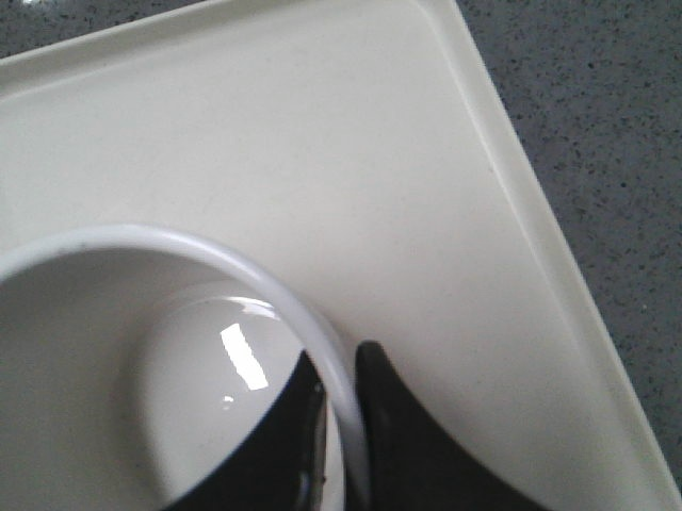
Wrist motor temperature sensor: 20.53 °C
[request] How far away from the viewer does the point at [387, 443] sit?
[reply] Maybe 7.6 centimetres.
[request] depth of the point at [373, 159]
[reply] It's 21.7 centimetres away.
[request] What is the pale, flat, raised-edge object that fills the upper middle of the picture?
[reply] A white tray
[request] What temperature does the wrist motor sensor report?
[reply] The wrist motor sensor reports 20.53 °C.
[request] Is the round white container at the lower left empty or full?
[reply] It looks empty.
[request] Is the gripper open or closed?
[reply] The gripper is nearly closed, with its dark fingers on either side of a white rim.
